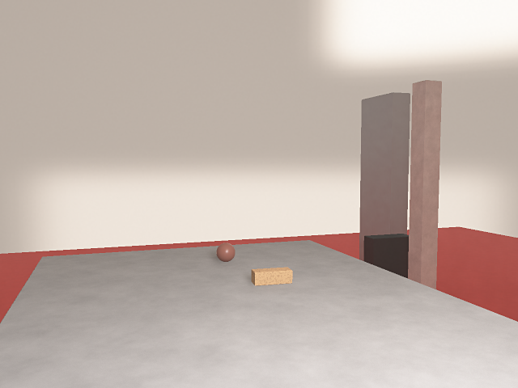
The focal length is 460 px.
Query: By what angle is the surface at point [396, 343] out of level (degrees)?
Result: 0
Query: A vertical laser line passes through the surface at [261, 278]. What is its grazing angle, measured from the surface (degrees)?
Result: 0
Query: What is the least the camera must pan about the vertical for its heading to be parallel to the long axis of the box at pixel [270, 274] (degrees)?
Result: 76
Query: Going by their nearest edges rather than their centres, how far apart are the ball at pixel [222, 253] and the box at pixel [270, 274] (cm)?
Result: 16.2
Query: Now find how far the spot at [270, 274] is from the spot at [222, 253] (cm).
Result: 20.0
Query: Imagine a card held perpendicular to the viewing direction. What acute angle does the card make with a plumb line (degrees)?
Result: 4
